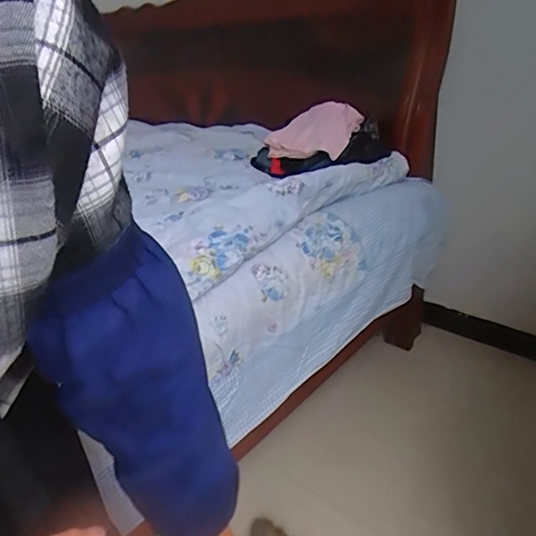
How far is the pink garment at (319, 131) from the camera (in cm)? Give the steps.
Edges: (268, 156), (364, 117)
Real size: about 28.7 cm
Apparent size = sqrt((364 - 268)^2 + (156 - 117)^2) = 104 px
Focal length: about 490 px
Depth = focal length * real size / apparent size = 490 * 28.7 / 104 = 135.2 cm
